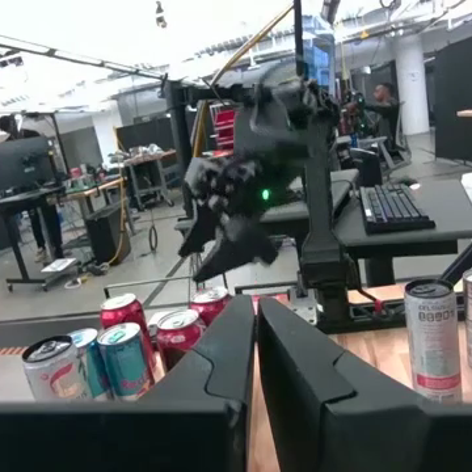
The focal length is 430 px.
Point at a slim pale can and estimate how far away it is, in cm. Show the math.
Pixel: (433, 336)
Edges: (408, 342), (457, 339)
Span in the image = √((457 − 408)² + (342 − 339)²) = 49 px
Actual span ≈ 5.6 cm
Depth = focal length × actual span ÷ span in the image = 430 × 5.6 ÷ 49 = 49.1 cm
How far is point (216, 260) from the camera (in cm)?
49.8
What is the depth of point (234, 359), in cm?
7.0
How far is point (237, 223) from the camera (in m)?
0.471
